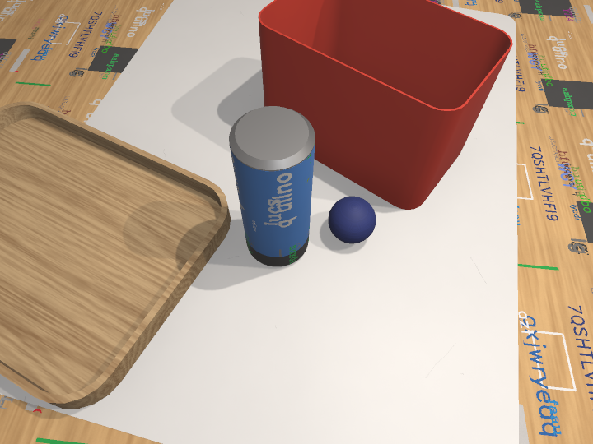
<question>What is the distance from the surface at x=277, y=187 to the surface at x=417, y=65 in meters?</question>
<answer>0.23</answer>
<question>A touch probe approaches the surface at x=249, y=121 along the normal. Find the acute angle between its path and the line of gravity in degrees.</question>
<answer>0</answer>
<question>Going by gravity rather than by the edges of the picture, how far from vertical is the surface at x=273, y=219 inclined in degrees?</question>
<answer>0</answer>
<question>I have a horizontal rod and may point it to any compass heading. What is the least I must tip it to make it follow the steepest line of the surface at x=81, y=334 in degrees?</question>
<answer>0</answer>
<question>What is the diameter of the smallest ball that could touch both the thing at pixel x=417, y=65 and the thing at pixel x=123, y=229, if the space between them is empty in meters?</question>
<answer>0.09</answer>
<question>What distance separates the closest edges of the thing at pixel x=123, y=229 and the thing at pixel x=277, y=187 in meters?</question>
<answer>0.02</answer>
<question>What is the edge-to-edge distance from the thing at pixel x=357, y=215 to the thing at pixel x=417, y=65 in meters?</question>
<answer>0.03</answer>
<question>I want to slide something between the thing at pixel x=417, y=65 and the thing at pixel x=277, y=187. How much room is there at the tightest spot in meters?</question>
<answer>0.07</answer>
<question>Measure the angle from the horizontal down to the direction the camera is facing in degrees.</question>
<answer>58</answer>
